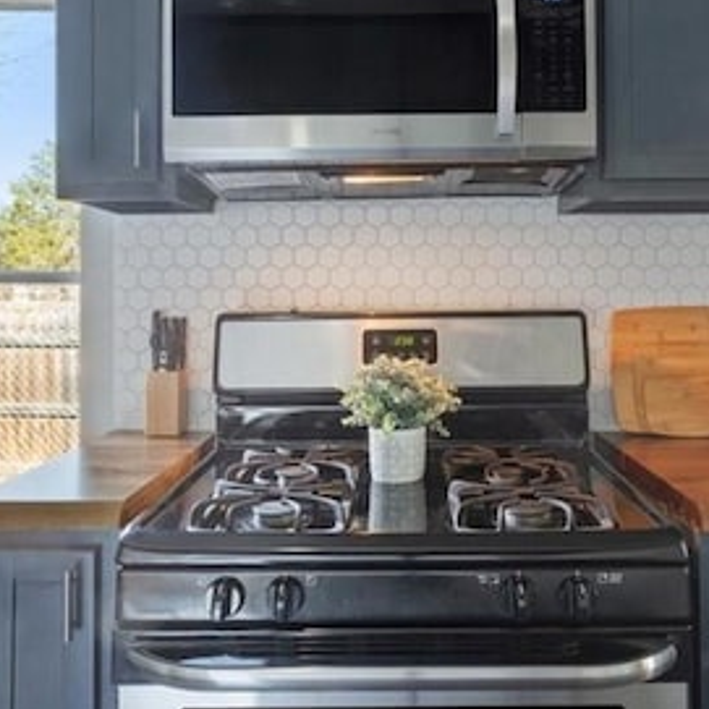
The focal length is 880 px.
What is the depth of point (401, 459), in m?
1.662
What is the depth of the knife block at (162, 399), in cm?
195.0
